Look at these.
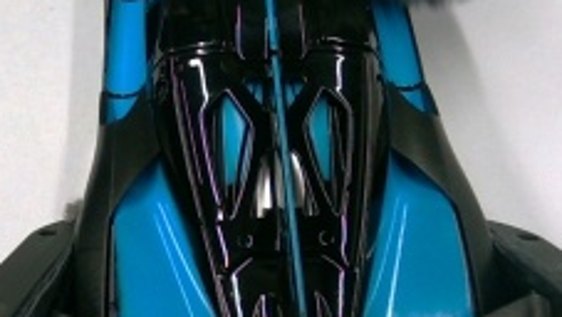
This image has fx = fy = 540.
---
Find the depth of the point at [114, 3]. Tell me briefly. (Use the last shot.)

The point at [114, 3] sits 3.8 inches from the camera.

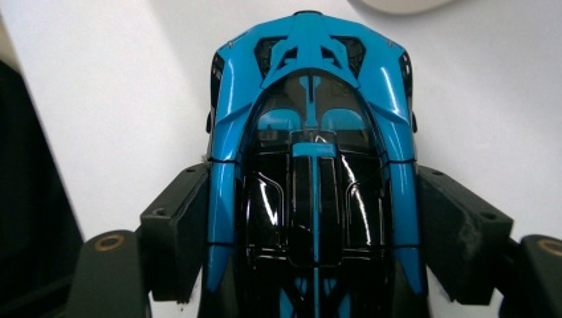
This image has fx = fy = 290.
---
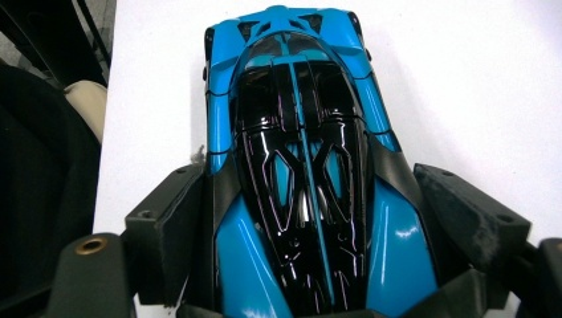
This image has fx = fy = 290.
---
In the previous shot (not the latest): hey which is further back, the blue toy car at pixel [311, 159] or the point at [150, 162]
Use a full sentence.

Between the blue toy car at pixel [311, 159] and the point at [150, 162], the more distant from the lens is the point at [150, 162].

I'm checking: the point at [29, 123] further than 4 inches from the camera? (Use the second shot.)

yes

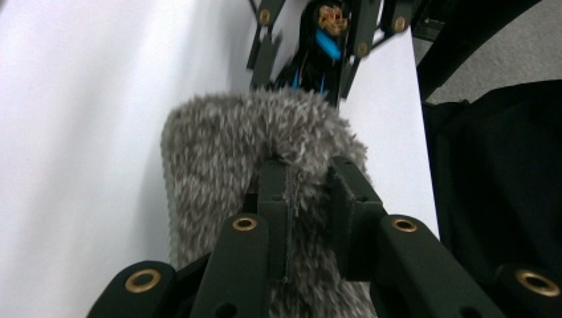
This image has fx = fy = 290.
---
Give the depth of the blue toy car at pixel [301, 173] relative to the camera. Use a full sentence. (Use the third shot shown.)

From the lens, the blue toy car at pixel [301, 173] is about 3.1 inches away.

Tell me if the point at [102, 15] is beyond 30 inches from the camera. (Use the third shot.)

yes

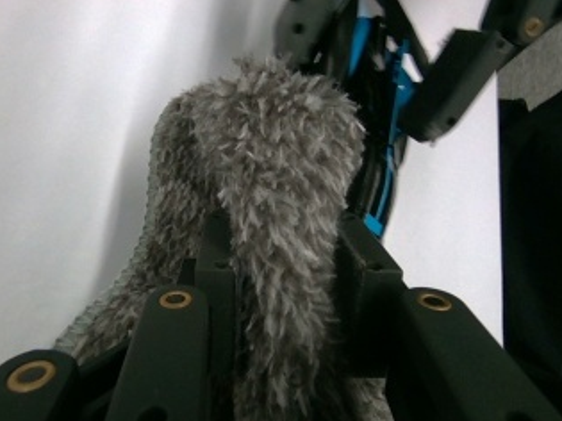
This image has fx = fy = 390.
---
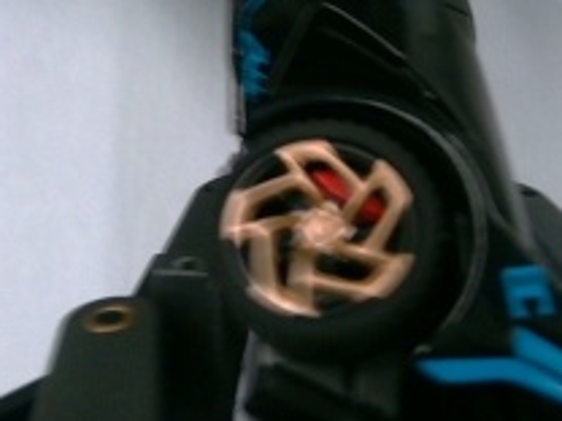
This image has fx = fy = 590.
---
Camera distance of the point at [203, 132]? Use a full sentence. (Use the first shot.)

Along the camera's viewing axis, the point at [203, 132] is 3.1 inches out.

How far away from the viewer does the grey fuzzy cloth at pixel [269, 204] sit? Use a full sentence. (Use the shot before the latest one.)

The range from the camera to the grey fuzzy cloth at pixel [269, 204] is 3.2 inches.

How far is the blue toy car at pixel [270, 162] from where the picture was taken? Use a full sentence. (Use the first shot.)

The blue toy car at pixel [270, 162] appears at a camera distance of 3.0 inches.

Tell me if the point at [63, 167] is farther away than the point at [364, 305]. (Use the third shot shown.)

yes

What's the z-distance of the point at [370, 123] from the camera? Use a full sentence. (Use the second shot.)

The point at [370, 123] appears at a camera distance of 3.4 inches.

